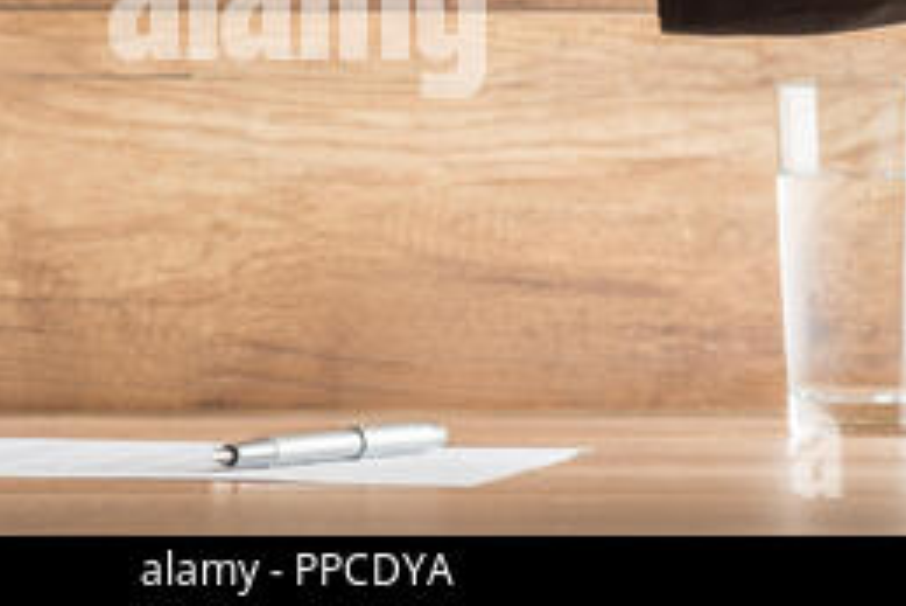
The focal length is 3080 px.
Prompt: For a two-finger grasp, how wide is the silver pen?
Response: From the image, the width of the silver pen is estimated at 0.01 m.

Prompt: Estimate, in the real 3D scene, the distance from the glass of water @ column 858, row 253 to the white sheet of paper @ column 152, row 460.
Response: The distance from the glass of water @ column 858, row 253 to the white sheet of paper @ column 152, row 460 is 0.36 m.

